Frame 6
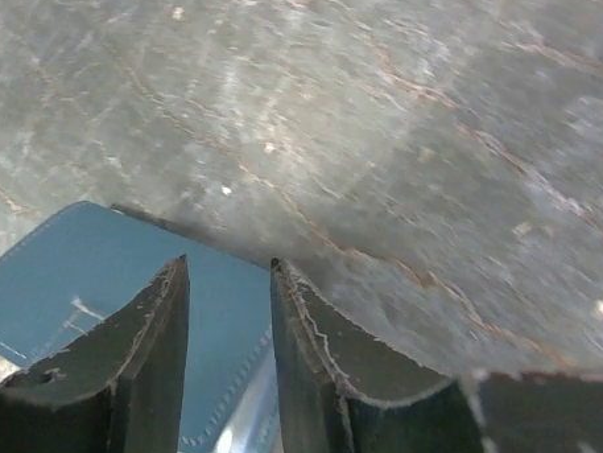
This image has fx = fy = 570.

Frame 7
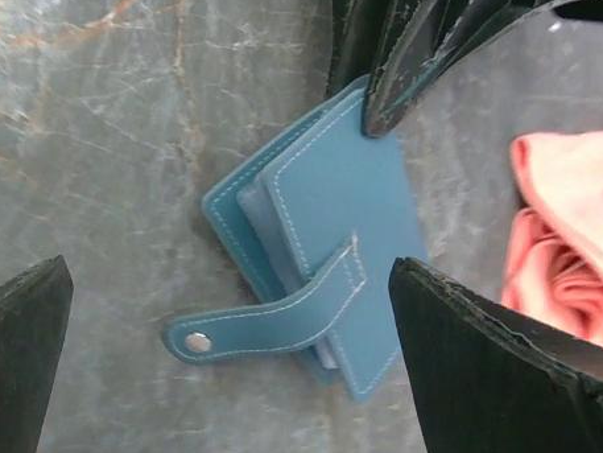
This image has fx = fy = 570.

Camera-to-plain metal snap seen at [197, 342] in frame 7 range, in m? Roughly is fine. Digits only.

0.20

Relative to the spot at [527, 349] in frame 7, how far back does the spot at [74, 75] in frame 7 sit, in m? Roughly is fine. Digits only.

0.09

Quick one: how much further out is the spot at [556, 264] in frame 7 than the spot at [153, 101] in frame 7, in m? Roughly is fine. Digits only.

0.14

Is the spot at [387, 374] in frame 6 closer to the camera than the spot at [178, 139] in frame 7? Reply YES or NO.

YES

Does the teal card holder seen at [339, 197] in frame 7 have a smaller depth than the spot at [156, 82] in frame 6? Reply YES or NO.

YES

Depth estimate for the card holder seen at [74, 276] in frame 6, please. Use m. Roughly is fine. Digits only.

0.19

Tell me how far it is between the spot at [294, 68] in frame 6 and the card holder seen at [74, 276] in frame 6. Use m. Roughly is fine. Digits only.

0.11

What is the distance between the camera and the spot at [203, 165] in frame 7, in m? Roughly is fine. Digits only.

0.21

